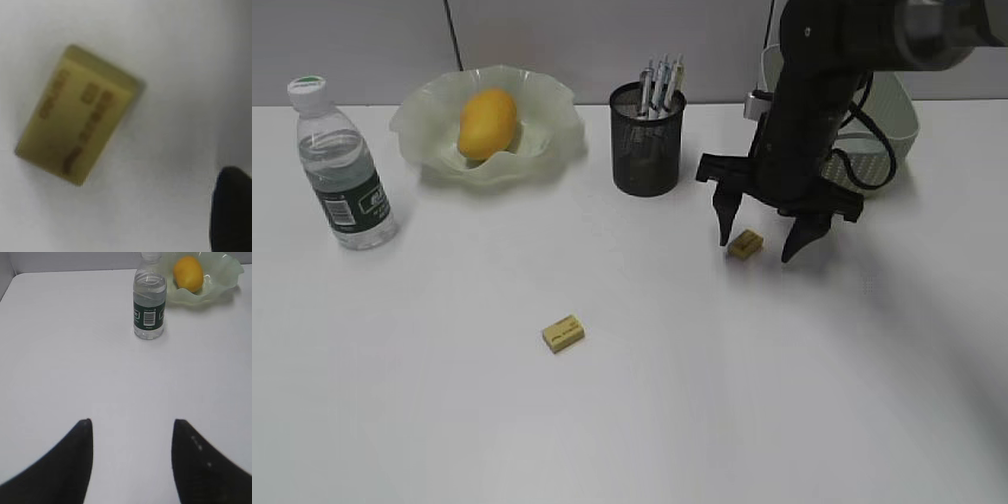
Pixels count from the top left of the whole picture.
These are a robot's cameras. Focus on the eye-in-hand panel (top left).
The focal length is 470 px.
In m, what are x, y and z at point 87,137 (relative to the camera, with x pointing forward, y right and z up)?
(0.120, -0.010, -0.003)

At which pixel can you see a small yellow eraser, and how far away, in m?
(79, 112), 0.117 m

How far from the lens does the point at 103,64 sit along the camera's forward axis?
11.8 centimetres

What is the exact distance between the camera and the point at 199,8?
10.9 centimetres

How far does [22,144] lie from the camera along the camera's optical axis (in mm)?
122

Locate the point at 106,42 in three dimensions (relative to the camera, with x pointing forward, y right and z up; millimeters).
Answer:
(113, -5, 20)

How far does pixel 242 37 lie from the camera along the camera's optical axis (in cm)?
11.1

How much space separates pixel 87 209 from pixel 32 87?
3.8 cm

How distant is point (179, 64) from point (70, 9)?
29 millimetres

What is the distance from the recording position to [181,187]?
5.04 inches

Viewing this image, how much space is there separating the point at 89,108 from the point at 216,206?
40mm

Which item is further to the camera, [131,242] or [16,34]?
[131,242]

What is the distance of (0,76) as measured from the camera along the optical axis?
11.8cm

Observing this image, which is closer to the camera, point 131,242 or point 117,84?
point 117,84

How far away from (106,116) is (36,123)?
0.059ft

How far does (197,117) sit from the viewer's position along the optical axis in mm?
120

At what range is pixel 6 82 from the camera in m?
0.118
